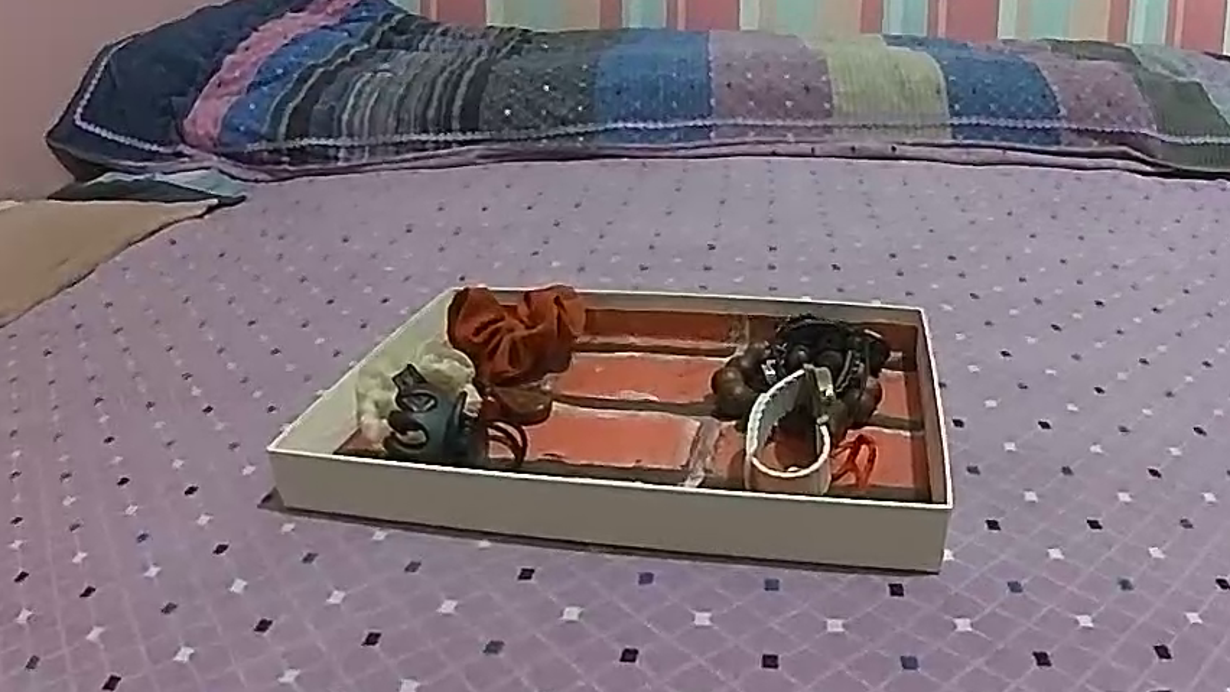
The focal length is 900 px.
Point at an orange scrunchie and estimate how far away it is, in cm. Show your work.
Location: (513, 346)
Endpoints: (448, 337), (581, 335)
Size in pixels = √((581 − 448)² + (337 − 335)²) = 133 px
True size ≈ 8.4 cm
Distance = focal length × true size ÷ size in pixels = 900 × 8.4 ÷ 133 = 56.8 cm
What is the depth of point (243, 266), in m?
0.756
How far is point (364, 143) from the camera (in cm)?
113.7
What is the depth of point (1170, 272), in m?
0.748
